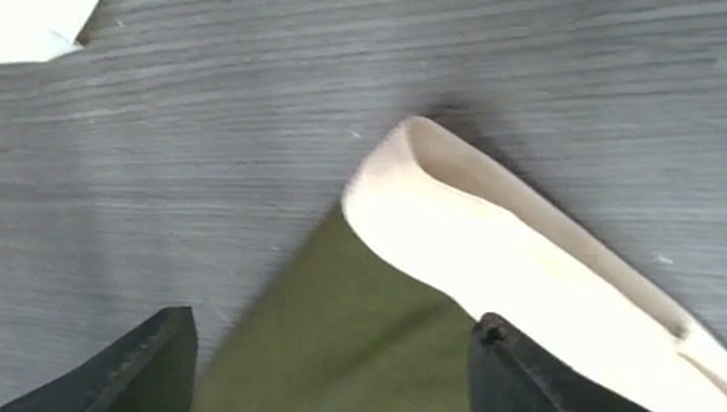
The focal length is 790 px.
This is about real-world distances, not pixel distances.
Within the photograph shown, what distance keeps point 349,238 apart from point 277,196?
0.122 ft

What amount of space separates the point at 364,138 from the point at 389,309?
0.055 meters

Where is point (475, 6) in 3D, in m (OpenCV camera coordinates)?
(0.031, -0.056, 0.222)

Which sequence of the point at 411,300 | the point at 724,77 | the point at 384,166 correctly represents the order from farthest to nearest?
the point at 411,300 → the point at 384,166 → the point at 724,77

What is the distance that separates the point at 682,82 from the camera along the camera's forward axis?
0.206 metres

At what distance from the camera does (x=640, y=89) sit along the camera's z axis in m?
0.211

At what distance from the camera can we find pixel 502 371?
117 mm

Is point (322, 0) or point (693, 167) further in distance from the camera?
point (322, 0)

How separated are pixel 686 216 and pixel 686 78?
38 millimetres

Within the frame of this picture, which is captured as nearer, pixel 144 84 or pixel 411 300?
pixel 411 300

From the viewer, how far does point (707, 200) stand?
212mm

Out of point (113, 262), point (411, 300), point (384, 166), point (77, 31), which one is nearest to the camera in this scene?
point (384, 166)

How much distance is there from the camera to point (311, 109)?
0.838 ft

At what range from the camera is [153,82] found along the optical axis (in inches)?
10.99

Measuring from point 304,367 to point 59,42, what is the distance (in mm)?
147

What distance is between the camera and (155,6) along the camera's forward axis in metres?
0.268

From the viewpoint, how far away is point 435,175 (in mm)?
231

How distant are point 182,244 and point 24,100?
8.8 cm

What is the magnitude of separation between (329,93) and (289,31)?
23 mm

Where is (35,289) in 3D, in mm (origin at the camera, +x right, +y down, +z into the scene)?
(-148, 38, 348)

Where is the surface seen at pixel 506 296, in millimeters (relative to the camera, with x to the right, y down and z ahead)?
(42, 27, 232)

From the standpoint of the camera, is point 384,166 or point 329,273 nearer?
point 384,166

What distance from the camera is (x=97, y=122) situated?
297 millimetres
